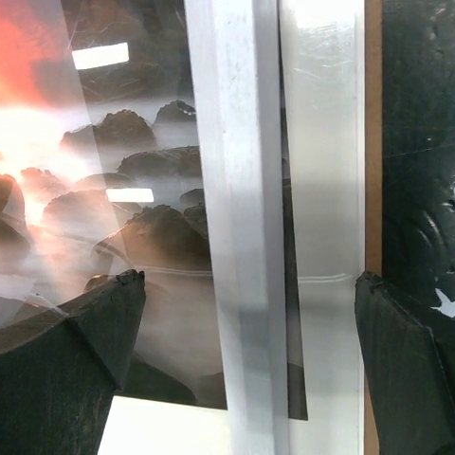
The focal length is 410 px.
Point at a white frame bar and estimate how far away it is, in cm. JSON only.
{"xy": [232, 27], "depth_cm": 12.0}
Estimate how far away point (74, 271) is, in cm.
18.5
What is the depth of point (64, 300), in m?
0.193
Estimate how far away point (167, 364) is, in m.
0.193
